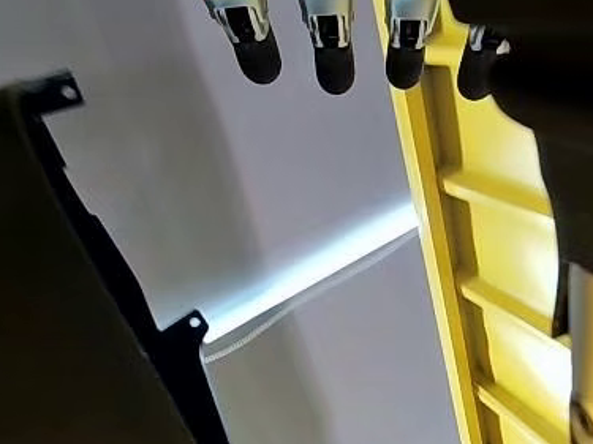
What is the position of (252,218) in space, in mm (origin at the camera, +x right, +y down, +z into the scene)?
(-83, -6, 971)

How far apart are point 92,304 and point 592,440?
0.137m

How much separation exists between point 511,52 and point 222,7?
10.5 cm

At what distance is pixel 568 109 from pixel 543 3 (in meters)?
0.012

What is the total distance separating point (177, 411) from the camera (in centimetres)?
17.1

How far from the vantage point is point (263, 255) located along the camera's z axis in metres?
0.997

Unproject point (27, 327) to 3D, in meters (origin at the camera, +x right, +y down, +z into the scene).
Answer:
(-0.076, 0.030, 0.154)

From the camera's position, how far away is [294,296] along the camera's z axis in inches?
41.02

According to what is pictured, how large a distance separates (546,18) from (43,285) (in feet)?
0.493

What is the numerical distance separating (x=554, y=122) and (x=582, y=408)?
0.046 meters

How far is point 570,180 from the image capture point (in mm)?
58

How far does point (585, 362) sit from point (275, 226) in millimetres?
927

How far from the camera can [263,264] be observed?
3.285 ft

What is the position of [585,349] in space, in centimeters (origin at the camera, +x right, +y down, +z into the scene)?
(4.2, 1.9, 6.8)

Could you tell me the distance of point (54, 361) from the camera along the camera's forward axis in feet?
0.506

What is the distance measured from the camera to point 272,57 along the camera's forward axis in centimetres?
17.5

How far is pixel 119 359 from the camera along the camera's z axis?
15.9 cm

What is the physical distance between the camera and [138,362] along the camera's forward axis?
0.160 m
